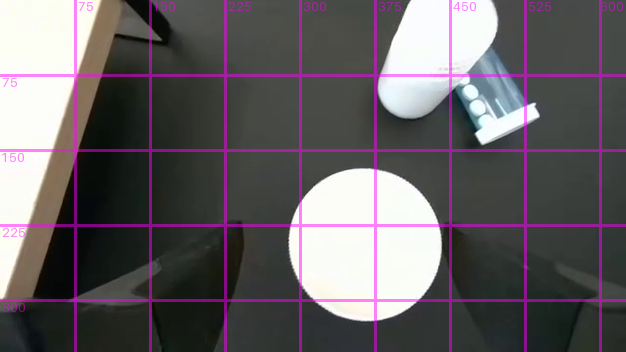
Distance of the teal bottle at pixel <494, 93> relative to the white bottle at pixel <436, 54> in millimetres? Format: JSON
{"answer_mm": 56}

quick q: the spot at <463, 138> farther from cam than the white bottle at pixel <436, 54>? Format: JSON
{"answer": true}

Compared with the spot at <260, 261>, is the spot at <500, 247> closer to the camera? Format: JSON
{"answer": true}

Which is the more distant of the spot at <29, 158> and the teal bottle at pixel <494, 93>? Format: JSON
{"answer": "teal bottle at pixel <494, 93>"}

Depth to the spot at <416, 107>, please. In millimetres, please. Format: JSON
{"answer_mm": 147}

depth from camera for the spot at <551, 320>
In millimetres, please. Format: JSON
{"answer_mm": 63}

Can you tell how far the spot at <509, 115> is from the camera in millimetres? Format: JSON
{"answer_mm": 144}

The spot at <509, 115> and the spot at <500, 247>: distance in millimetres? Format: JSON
{"answer_mm": 88}

